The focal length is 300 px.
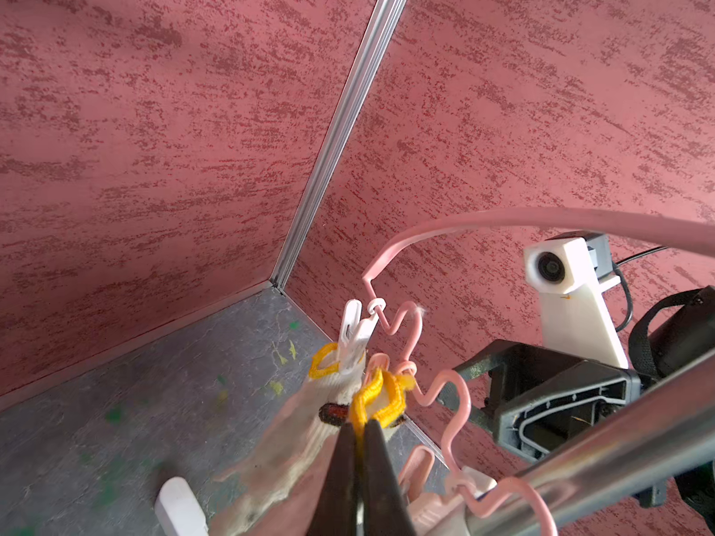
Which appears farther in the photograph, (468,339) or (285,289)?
(285,289)

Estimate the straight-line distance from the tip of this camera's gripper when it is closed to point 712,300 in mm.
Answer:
259

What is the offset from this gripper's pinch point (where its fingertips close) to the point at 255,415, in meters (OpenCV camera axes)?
(-0.183, 0.197, 0.447)

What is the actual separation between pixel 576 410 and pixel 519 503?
75 millimetres

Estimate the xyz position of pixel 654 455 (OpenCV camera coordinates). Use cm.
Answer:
(8.9, 5.3, 9.0)

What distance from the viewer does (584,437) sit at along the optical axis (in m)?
0.11

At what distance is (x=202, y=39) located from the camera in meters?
0.33

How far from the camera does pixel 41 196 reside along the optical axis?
1.006 feet

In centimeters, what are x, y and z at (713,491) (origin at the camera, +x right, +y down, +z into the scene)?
(23.5, 13.8, 19.8)

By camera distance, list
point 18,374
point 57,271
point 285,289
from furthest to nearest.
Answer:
point 285,289 → point 18,374 → point 57,271

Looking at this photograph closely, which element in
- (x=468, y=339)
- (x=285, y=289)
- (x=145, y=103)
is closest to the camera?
(x=145, y=103)

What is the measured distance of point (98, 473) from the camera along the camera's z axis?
39.8 centimetres

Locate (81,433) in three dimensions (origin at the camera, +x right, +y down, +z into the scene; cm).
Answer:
(-38.1, 21.4, 41.8)

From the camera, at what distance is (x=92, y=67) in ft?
0.90

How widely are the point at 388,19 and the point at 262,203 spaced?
1.259 ft

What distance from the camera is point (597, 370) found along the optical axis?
0.17 m

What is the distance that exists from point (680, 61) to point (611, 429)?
52.7 cm

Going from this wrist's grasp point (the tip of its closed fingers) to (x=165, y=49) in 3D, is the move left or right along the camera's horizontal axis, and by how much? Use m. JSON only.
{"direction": "left", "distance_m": 0.200}

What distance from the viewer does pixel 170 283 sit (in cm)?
53.5

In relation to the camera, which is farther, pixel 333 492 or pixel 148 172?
pixel 148 172

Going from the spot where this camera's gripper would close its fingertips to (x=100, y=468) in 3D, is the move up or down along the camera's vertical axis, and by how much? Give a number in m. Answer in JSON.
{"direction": "down", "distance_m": 0.199}

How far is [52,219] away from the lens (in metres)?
0.33

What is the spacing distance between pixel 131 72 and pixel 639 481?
451mm

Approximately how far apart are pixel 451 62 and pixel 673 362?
49.7 cm

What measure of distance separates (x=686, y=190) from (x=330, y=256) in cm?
62.2

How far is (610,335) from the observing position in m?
0.19

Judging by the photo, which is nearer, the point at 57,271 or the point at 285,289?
the point at 57,271
